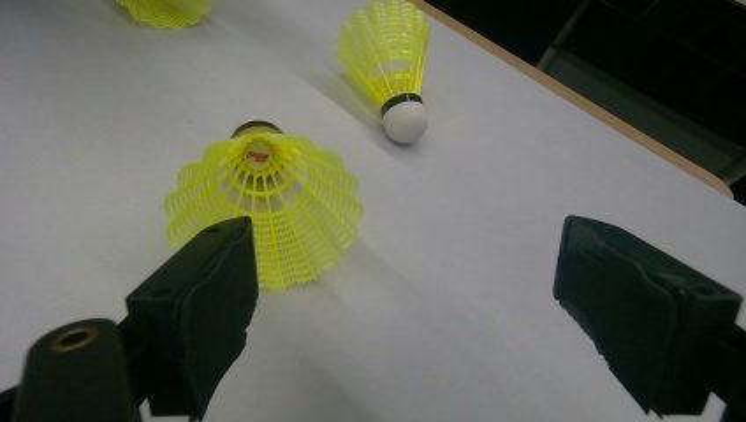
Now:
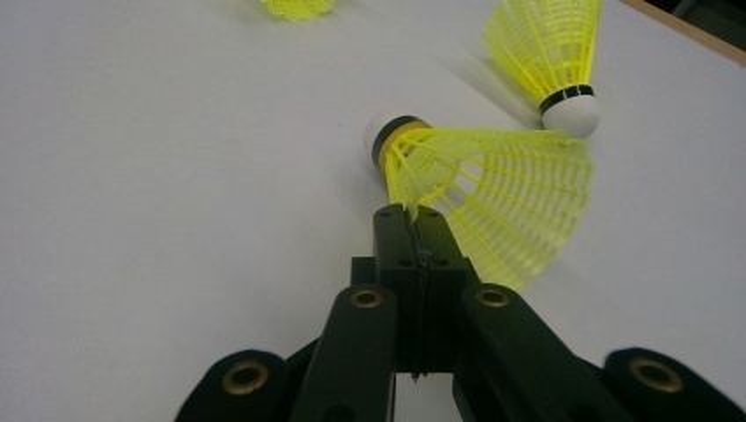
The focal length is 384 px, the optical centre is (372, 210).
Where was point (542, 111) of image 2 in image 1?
[382, 115]
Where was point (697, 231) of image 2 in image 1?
[507, 213]
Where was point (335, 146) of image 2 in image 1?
[182, 139]
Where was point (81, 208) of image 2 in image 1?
out of view
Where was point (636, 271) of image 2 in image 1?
[452, 244]
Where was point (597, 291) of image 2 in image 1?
[417, 259]
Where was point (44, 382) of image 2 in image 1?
out of view
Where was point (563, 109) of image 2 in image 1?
[396, 112]
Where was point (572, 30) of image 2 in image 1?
[402, 49]
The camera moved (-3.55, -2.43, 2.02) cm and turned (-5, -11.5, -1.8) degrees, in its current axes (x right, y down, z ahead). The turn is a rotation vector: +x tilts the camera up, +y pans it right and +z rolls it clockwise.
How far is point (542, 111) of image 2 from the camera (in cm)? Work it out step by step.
In image 1: (382, 115)
Lens distortion: small
Corrected for the turn = (382, 115) rotated by (5, 11.5, 1.8) degrees = (466, 77)
Shift in x = 466 - 542 = -76 px
Pixels from centre = 466 - 372 = 94 px
Depth = (focal length × move right - pixels from centre × move ahead) / shift = (384 × (-3.55) - 94 × 2.02) / (-76) = (-1363.2 - 189.88) / (-76) = -1553.08 / (-76) = 20.4 cm
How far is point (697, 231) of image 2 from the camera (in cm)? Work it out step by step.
In image 1: (507, 213)
Lens distortion: small
Corrected for the turn = (507, 213) rotated by (5, 11.5, 1.8) degrees = (602, 184)
Shift in x = 602 - 697 = -95 px
Pixels from centre = 602 - 372 = 230 px
Depth = (focal length × move right - pixels from centre × move ahead) / shift = (384 × (-3.55) - 230 × 2.02) / (-95) = (-1363.2 - 464.6) / (-95) = -1827.8 / (-95) = 19.2 cm
